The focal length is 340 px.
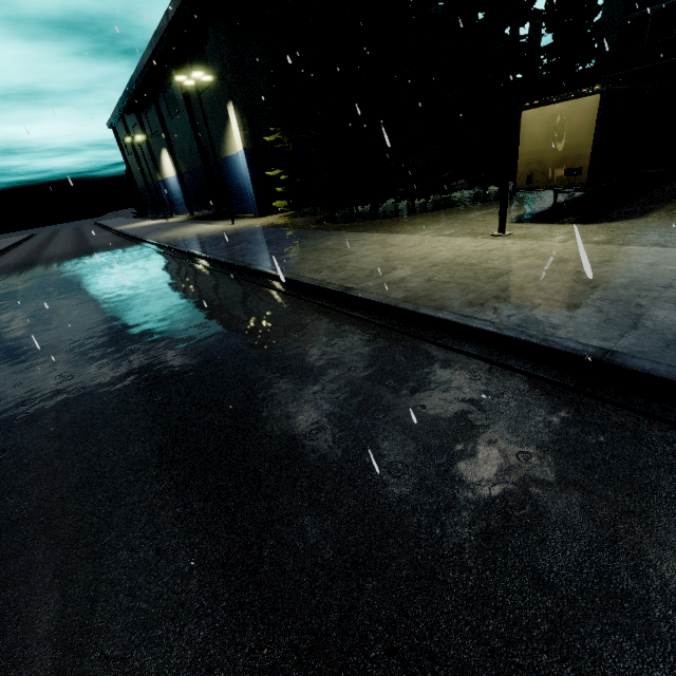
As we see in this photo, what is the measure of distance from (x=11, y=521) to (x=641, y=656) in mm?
5398

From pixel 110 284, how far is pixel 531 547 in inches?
627

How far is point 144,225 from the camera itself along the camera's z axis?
134 ft

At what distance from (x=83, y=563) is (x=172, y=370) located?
3474mm

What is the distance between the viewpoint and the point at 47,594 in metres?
2.79

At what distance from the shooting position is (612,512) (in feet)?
8.83

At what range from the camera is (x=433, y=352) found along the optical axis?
208 inches

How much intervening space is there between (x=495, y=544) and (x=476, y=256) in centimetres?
747

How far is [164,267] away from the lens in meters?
15.3

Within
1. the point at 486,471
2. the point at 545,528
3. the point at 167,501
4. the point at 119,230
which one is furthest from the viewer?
the point at 119,230

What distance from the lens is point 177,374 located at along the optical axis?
19.3 feet

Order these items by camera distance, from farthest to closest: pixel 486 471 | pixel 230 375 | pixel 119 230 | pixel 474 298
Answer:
pixel 119 230, pixel 474 298, pixel 230 375, pixel 486 471

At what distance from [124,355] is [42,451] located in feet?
9.15

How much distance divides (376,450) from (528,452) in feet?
4.91

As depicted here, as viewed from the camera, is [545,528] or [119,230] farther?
[119,230]

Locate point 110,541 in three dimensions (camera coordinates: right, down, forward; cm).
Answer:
(-211, 189, 314)

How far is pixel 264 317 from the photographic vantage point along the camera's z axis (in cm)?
776

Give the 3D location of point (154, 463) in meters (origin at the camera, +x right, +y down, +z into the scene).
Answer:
(-2.16, 1.48, 3.99)

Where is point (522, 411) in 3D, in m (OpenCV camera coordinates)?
(2.10, 0.83, 3.84)

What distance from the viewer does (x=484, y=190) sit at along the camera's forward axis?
20.0m

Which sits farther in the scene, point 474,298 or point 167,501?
point 474,298

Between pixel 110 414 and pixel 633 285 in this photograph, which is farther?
pixel 633 285

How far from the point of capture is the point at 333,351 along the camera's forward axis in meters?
5.80
